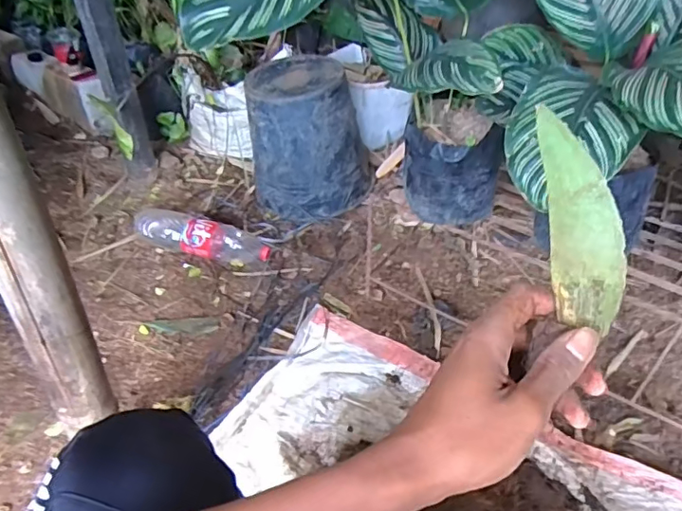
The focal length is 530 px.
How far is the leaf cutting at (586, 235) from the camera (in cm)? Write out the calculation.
Edge pixels: (546, 106), (567, 326)
Physical size: about 12.6 cm
Size in the image = sqrt((567 - 546)^2 + (326 - 106)^2) = 221 px
Distance from the camera = focal length * physical size / size in the image = 530 * 12.6 / 221 = 30.2 cm
